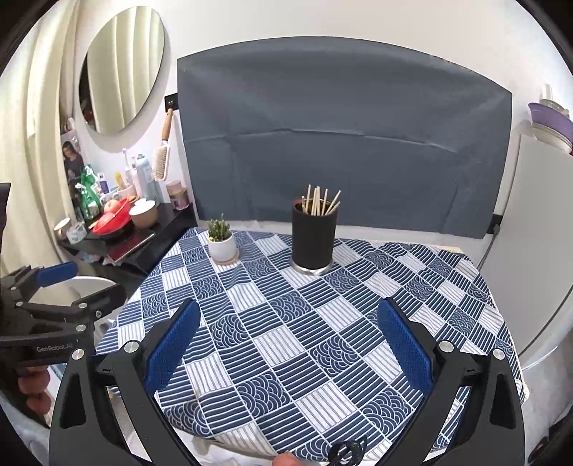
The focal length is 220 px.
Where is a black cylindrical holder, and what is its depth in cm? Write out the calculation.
Pixel: (313, 232)
Endpoints: (292, 236), (333, 240)
Size in pixels = sqrt((333 - 292)^2 + (240 - 236)^2) = 41 px
Real size ≈ 9.9 cm
Depth = focal length * real size / size in pixels = 220 * 9.9 / 41 = 53.1 cm
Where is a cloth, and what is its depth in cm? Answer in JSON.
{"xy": [289, 363], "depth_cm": 34.8}
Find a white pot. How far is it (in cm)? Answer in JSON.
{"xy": [221, 251], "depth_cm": 56.0}
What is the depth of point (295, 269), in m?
0.562
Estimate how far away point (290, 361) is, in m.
0.350
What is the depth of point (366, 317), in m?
0.425
